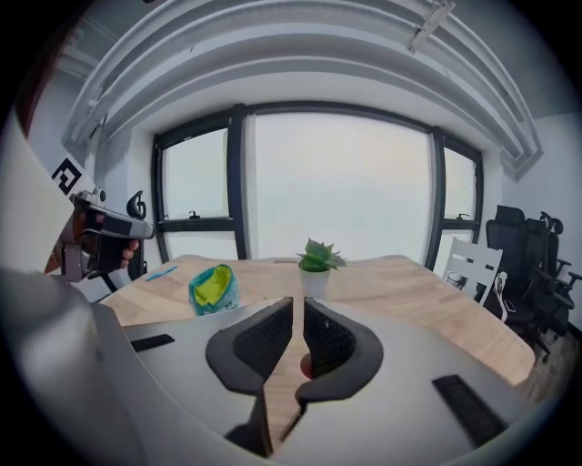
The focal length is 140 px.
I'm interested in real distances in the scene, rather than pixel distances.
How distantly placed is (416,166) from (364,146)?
520 millimetres

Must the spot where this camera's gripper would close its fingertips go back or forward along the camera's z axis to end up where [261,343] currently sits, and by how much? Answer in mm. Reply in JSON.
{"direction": "back", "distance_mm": 42}

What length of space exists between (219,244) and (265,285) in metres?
0.74

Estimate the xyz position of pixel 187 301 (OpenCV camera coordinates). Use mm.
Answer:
(-359, 227, 354)

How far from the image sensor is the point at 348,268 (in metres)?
0.60

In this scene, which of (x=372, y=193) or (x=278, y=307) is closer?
(x=278, y=307)

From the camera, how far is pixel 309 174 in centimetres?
94.1

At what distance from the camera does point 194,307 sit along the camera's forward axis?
19.1 centimetres

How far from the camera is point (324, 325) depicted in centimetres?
7.8

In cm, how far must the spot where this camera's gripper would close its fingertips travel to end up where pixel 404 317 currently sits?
39.4

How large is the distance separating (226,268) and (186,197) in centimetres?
114.6

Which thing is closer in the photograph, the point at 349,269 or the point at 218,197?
the point at 349,269

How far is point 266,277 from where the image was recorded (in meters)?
0.54

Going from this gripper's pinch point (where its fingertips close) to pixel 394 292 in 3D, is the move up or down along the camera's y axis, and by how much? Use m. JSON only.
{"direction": "down", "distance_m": 0.153}

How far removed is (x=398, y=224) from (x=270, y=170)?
43.79 inches

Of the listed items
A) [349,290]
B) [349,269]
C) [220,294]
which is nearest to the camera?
[220,294]

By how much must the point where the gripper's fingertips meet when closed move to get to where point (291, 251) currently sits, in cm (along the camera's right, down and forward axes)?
(-3.7, 9.6, 97.2)

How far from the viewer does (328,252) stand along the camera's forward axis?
43.2 centimetres

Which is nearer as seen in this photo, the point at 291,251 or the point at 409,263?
the point at 409,263

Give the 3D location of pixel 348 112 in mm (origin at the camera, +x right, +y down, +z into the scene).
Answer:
(384, -896, 793)

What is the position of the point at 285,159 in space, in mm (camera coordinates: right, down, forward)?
(-79, -526, 920)

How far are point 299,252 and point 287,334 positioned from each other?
3.252 ft

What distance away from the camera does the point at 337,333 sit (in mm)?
67

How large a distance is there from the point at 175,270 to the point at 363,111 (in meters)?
1.56

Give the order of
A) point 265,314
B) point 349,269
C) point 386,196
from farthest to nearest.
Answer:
point 386,196 → point 349,269 → point 265,314

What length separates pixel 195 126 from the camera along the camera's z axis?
0.79 m

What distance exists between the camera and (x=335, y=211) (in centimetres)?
99.7
